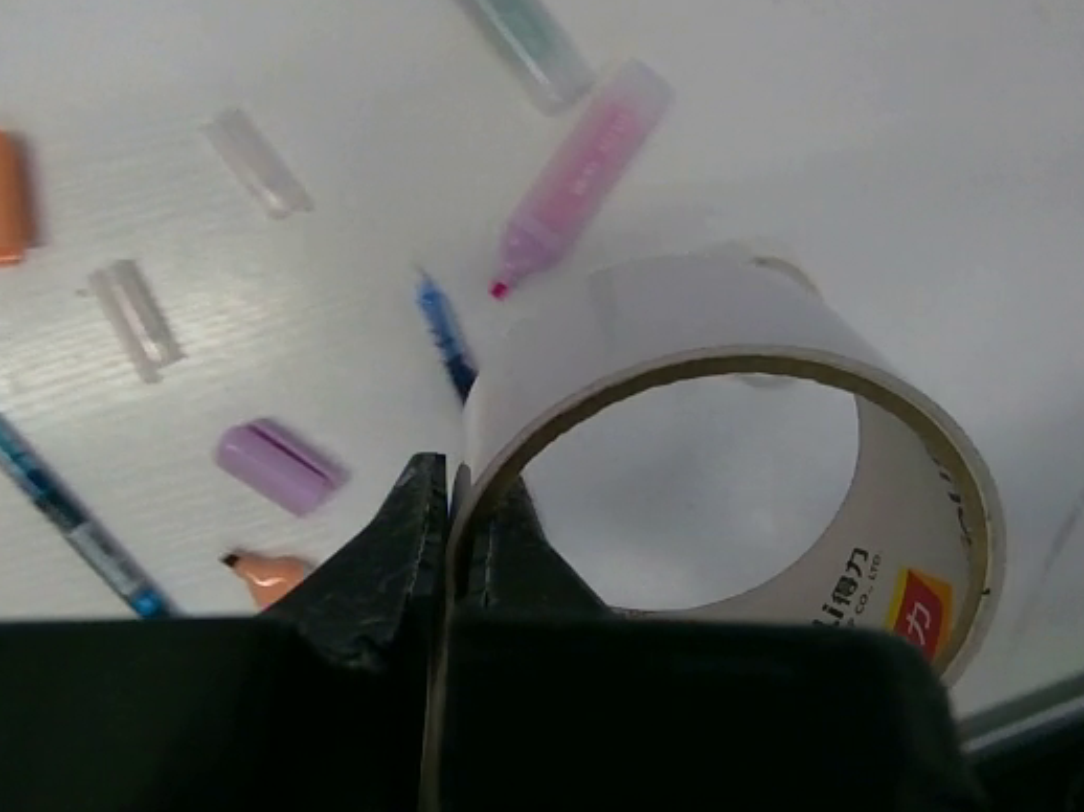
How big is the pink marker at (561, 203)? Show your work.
Real size ≈ 10.6 cm
Opposite edges: (497, 295), (654, 71)
Apparent size = √((654 - 497)² + (295 - 71)²) = 274 px
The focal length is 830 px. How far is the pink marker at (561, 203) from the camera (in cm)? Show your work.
Depth = focal length · real size / apparent size = 830 · 10.6 / 274 = 32.1 cm
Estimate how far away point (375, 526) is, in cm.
11.1
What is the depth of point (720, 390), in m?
0.336
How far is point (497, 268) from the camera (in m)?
0.315
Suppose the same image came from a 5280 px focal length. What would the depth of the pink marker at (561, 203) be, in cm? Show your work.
Depth = focal length · real size / apparent size = 5280 · 10.6 / 274 = 204.3 cm
